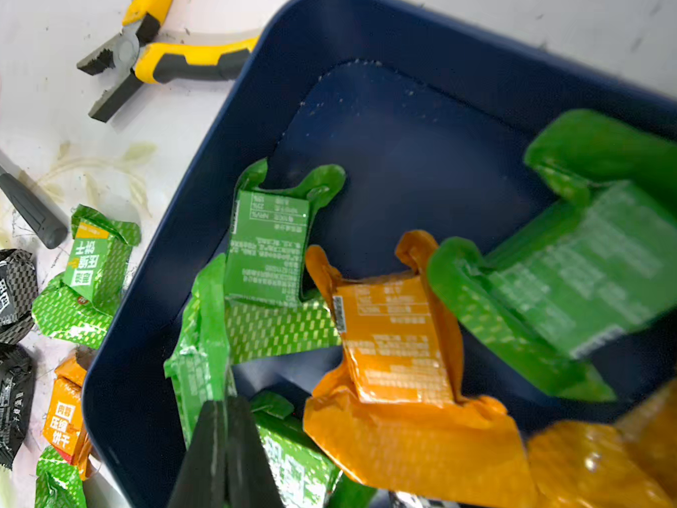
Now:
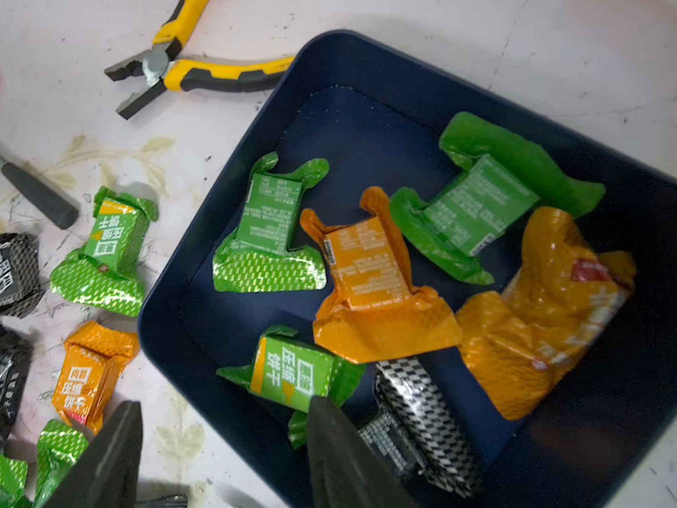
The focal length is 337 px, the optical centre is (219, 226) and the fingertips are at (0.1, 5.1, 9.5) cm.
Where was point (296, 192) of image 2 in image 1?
[303, 214]
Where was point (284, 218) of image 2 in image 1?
[291, 254]
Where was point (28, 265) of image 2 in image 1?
[25, 283]
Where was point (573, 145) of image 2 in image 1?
out of view
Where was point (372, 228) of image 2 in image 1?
[408, 294]
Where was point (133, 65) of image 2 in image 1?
[105, 55]
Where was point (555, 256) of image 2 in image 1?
out of view
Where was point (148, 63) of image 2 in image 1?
[118, 51]
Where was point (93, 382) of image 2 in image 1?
[76, 423]
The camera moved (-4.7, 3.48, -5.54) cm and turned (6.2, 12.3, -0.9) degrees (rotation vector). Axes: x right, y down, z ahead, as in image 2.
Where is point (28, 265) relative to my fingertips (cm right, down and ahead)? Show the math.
In image 1: (25, 283)
Lens distortion: small
Corrected for the turn = (25, 283) rotated by (-6.2, -12.3, 0.9) degrees = (-96, 331)
Parallax in x = -96 − 28 = -124 px
Pixels from centre = -96 − 219 = -315 px
Depth = (focal length × move right − pixels from centre × move ahead) / parallax = (337 × (-4.7) − (-315) × (-5.54)) / (-124) = (-1583.9 − 1745.1) / (-124) = -3329 / (-124) = 26.8 cm
Right of the camera ≈ -15.2 cm
Down from the camera ≈ 2.9 cm
Offset = (right, down, depth) − fingertips = (-15.2, 2.9, 26.8) − (0.1, 5.1, 9.5) = (-15.3, -2.2, 17.3) cm
If I closed now, would that point be between the fingertips? no
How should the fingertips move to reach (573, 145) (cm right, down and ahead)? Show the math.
In image 1: out of view, so can't triangulate
Depth ≈ 13.4 cm
Right of the camera ≈ 14.2 cm
Down from the camera ≈ -3.0 cm
Offset = (right, down, depth) − fingertips = (14.2, -3.0, 13.4) − (0.1, 5.1, 9.5) = (14.1, -8.1, 3.9) cm
If I closed now, would that point be between the fingertips? no
